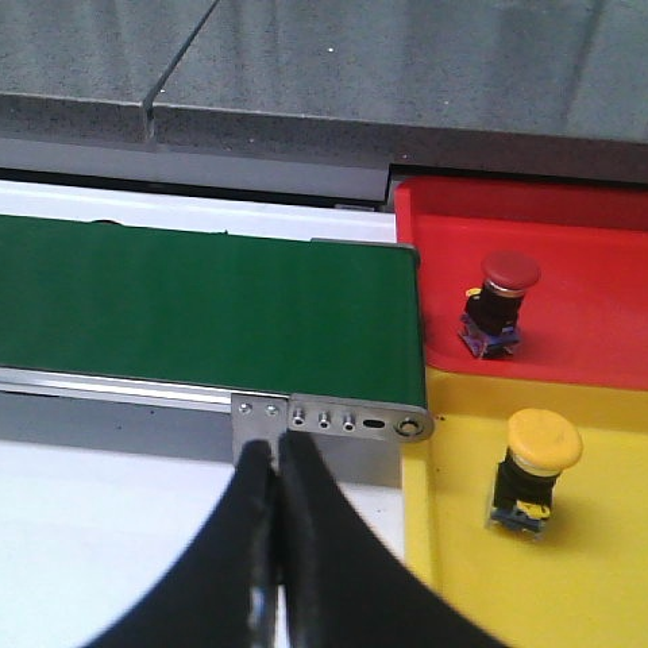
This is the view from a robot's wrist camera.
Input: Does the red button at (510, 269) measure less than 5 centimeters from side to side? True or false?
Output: true
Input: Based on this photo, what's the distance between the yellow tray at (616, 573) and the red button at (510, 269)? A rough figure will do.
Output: 19 centimeters
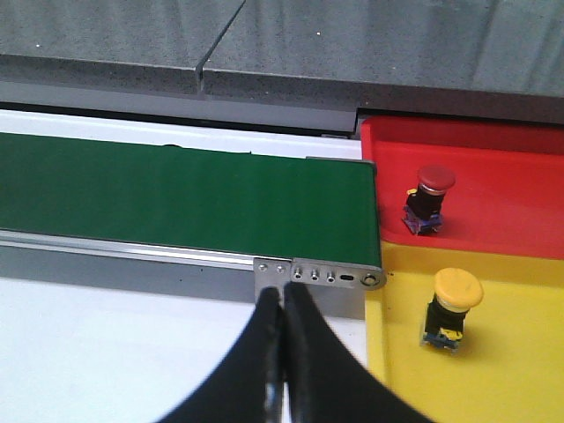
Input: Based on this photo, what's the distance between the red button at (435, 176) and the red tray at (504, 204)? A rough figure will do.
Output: 14 centimeters
